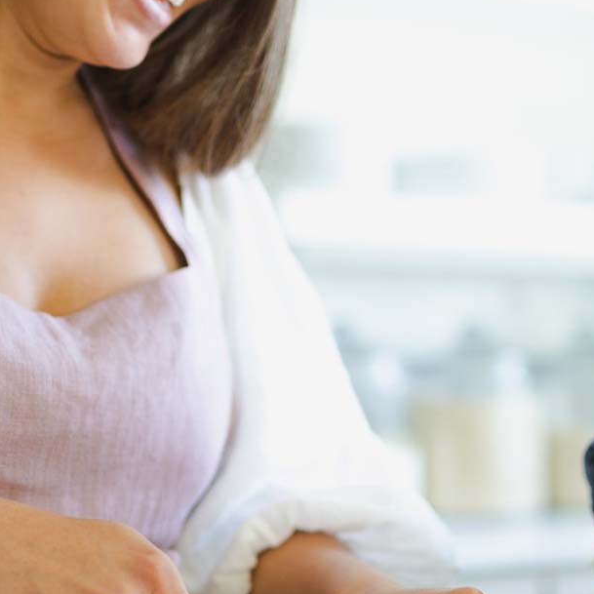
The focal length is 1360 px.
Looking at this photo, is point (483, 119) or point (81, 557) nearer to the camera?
point (81, 557)

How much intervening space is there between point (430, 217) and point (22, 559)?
1.78 m

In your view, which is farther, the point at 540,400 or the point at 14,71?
the point at 540,400

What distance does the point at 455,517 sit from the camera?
2.56 metres

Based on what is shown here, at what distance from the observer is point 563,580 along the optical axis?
8.10 feet

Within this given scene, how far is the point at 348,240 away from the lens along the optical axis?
2.44 metres

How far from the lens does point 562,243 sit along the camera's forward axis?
8.58ft

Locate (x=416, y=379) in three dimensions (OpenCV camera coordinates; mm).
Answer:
(251, 174, 2843)

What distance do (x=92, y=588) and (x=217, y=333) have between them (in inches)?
18.9

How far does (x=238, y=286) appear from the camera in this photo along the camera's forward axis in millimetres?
1248

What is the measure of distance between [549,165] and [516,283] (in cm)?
43

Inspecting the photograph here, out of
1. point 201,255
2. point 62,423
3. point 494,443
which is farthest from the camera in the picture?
point 494,443

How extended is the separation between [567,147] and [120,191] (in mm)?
1904

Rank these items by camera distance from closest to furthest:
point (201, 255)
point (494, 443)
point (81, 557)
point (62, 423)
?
point (81, 557), point (62, 423), point (201, 255), point (494, 443)

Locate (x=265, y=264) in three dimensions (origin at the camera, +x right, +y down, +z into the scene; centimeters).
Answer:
(-3, -3, 127)

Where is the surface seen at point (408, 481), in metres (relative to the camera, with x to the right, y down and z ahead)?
(0.10, 0.17, 1.23)

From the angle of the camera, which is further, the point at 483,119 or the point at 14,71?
the point at 483,119

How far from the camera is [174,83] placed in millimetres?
1278

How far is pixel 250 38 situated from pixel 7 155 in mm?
272

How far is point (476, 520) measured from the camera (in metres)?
2.58

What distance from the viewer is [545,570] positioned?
2446 millimetres

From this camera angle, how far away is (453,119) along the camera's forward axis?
2891 mm

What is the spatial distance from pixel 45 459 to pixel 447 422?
1.63m
